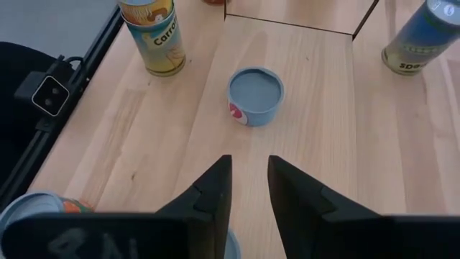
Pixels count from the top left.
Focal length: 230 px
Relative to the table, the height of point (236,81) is 27mm.
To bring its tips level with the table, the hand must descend 149mm.
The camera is 255mm above the table.
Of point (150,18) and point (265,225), point (265,225) is lower.
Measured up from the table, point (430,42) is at 20mm.
